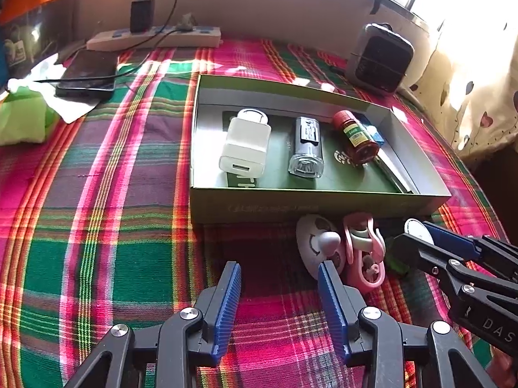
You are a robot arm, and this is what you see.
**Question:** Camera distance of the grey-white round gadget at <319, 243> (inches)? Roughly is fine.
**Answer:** 5

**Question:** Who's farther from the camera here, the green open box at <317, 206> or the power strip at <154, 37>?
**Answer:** power strip

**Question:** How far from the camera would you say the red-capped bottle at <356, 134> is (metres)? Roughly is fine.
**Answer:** 0.22

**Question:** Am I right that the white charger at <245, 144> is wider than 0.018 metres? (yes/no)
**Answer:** Yes

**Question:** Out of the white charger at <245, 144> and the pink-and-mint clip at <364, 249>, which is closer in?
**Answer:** pink-and-mint clip

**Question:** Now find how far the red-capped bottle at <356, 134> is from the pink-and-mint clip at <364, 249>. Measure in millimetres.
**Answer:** 123

